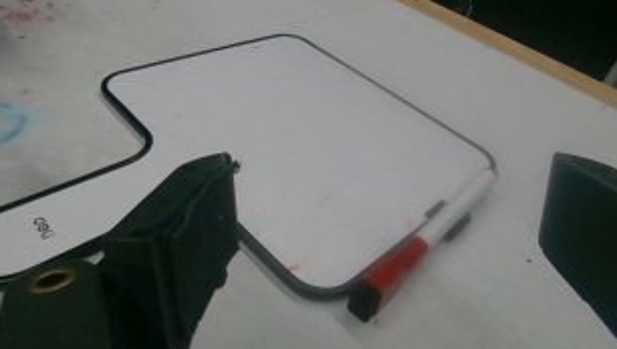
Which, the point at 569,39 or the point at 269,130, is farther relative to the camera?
the point at 569,39

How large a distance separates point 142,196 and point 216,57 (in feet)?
0.463

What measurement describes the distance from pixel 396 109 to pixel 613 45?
1.465 m

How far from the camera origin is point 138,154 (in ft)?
0.754

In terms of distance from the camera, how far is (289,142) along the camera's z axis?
25.2 centimetres

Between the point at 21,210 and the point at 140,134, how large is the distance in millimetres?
69

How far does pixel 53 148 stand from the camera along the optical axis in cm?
23.2

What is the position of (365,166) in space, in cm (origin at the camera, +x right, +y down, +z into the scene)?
(3.3, -0.5, 24.3)

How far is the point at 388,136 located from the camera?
0.880ft

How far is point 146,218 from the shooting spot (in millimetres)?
73

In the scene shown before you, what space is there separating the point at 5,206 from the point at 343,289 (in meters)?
0.145

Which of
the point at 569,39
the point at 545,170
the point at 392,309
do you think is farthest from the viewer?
the point at 569,39

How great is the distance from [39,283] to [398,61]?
12.94 inches

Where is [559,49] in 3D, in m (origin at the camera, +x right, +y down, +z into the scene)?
(0.916, -0.457, 1.500)

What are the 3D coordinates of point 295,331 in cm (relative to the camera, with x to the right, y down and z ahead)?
(-0.4, 6.0, 17.0)

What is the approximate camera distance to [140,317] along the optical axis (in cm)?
7.0

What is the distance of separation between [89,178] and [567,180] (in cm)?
20.0

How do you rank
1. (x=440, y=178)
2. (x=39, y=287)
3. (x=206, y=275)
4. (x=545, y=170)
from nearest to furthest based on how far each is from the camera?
(x=39, y=287)
(x=206, y=275)
(x=440, y=178)
(x=545, y=170)

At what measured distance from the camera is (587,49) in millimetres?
1413

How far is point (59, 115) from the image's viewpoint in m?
0.252

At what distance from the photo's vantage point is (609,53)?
1357 mm

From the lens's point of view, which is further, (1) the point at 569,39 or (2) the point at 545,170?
(1) the point at 569,39
